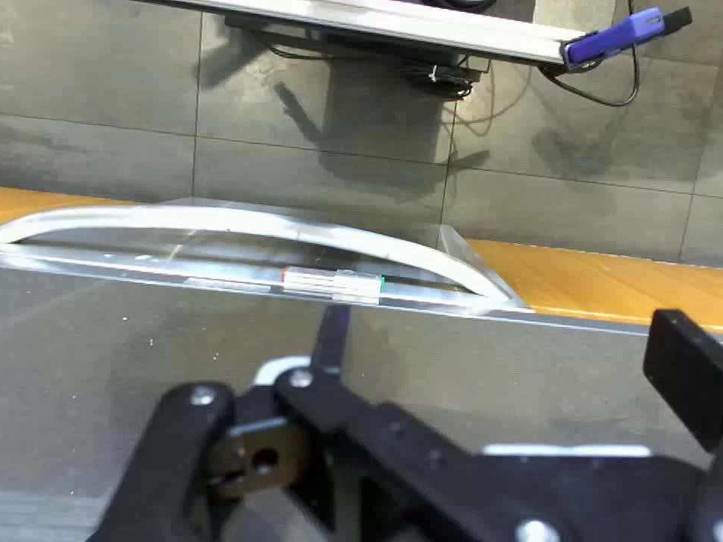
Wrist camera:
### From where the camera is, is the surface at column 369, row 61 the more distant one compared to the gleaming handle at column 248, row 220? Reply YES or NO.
YES

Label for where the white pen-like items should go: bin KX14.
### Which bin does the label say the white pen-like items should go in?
They should go in bin KX14.

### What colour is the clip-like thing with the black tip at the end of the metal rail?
Purple

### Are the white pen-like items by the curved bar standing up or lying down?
They are lying down on their sides.

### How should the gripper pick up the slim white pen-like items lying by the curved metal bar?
Gently, around the middle.

